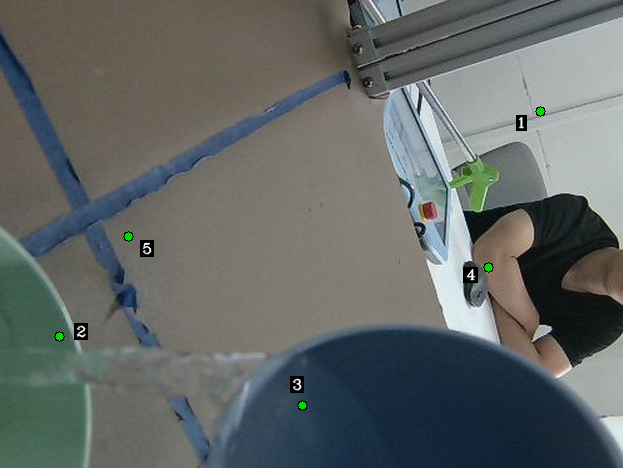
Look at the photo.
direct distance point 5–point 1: 237.6 cm.
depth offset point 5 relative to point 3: 6.8 cm.
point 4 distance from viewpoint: 131.2 cm.
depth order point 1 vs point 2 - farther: Point 1.
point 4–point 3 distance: 119.0 cm.
